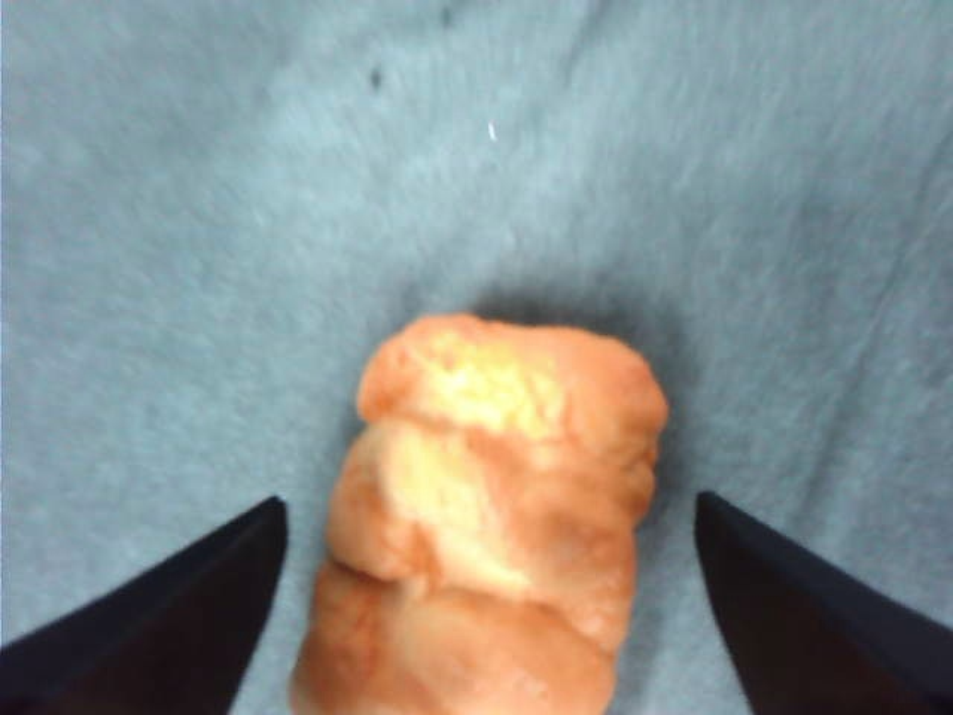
> How far apart are the fingertips and the bread @ (484,536) in centimeters? Number only.
1.9
